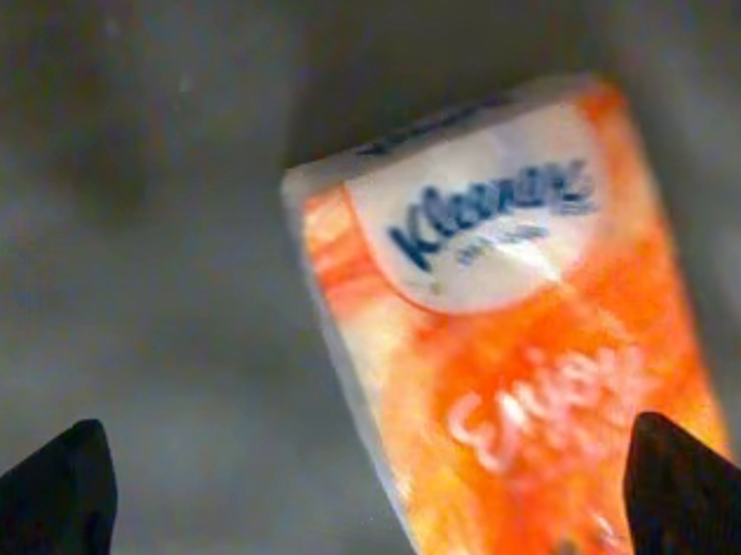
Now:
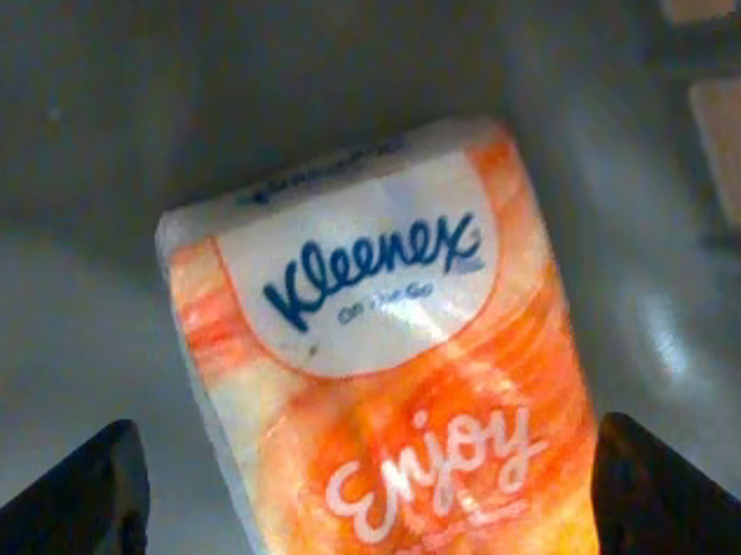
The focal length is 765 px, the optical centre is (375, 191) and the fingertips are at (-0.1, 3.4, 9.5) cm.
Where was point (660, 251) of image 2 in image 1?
out of view
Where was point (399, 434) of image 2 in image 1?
[516, 368]
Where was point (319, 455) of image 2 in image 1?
[442, 386]
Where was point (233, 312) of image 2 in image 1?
[362, 253]
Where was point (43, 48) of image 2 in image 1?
[175, 21]
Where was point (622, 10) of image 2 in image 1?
out of view
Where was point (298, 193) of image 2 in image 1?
[417, 143]
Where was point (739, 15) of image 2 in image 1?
out of view
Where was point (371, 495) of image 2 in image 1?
[491, 425]
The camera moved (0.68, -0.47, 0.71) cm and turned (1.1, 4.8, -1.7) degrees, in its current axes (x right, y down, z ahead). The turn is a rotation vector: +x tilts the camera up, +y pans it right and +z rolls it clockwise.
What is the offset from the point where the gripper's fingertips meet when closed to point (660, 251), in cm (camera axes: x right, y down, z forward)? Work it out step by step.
Match in image 1: out of view, so can't triangulate
Depth by eye ≈ 13.8 cm
Right of the camera = (x - centre x) × depth / focal length = (660 - 375) × 13.8 / 765 = 5.1 cm
Down from the camera = (y - centre y) × depth / focal length = (251 - 191) × 13.8 / 765 = 1.1 cm
Offset = (right, down, depth) - fingertips = (5.1, 1.1, 13.8) - (-0.1, 3.4, 9.5) = (5.2, -2.3, 4.3) cm
Would closing now pinch that exact spot? no
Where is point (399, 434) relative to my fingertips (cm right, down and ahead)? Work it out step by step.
Match in image 1: (516, 368)
Lens distortion: small
With the camera's turn undone = (516, 368) rotated by (-1.1, -4.8, 1.7) degrees = (446, 385)
Parallax in y = 385 - 434 = -49 px
Pixels from centre = 385 - 191 = 194 px
Depth = (focal length × move down - pixels from centre × move ahead) / parallax = (765 × (-0.47) - 194 × 0.71) / (-49) = (-359.55 - 137.74) / (-49) = -497.29 / (-49) = 10.1 cm
Right of the camera = (x - centre x) × depth / focal length = (399 - 375) × 10.1 / 765 = 0.3 cm
Down from the camera = (y - centre y) × depth / focal length = (434 - 191) × 10.1 / 765 = 3.2 cm
Offset = (right, down, depth) - fingertips = (0.3, 3.2, 10.1) - (-0.1, 3.4, 9.5) = (0.4, -0.2, 0.6) cm
Would closing now pinch that exact spot? maybe
